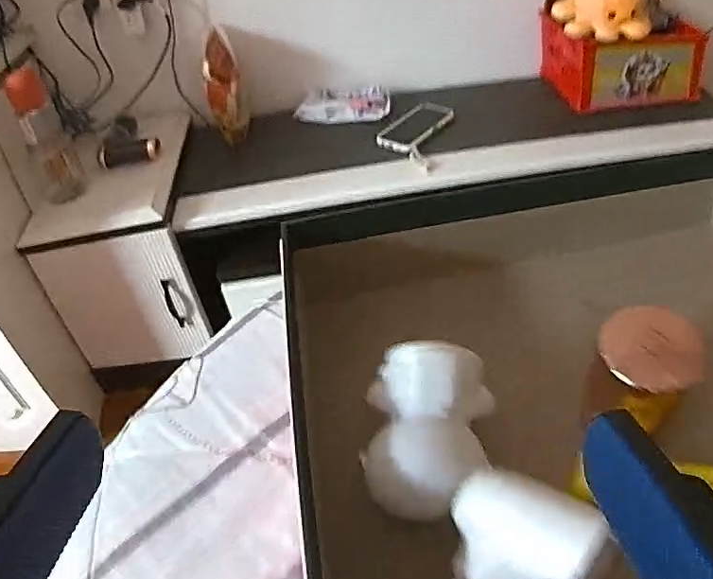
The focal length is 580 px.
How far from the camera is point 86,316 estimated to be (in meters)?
1.050

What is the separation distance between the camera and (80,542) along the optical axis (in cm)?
22.9

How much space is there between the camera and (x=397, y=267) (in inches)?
12.47

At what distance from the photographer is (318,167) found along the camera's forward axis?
1018 mm

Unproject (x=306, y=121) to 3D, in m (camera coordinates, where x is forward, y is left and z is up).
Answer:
(1.147, 0.100, 0.339)

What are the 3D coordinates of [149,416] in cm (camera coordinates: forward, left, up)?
(28.1, 10.5, -6.6)

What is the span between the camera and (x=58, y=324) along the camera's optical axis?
104.1 centimetres

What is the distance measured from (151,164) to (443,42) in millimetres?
655

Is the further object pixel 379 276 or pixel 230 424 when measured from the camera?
pixel 379 276

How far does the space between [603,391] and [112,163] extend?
102.9cm

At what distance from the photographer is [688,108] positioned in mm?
1054

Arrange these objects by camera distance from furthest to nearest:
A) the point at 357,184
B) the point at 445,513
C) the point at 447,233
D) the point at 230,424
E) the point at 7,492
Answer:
the point at 357,184, the point at 447,233, the point at 230,424, the point at 445,513, the point at 7,492

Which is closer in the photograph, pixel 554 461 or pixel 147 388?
pixel 554 461

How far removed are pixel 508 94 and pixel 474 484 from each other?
3.667 feet

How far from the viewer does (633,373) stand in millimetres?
205

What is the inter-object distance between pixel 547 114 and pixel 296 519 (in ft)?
3.404

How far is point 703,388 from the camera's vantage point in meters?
0.248

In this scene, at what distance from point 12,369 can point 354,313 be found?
0.861 meters

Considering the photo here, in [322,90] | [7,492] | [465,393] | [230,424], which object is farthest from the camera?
[322,90]

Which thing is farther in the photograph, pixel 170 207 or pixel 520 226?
pixel 170 207

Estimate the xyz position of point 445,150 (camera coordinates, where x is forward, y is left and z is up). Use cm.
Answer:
(101.7, -16.1, 24.6)

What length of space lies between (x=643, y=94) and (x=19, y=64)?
4.178ft

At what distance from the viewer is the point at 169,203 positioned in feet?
3.159
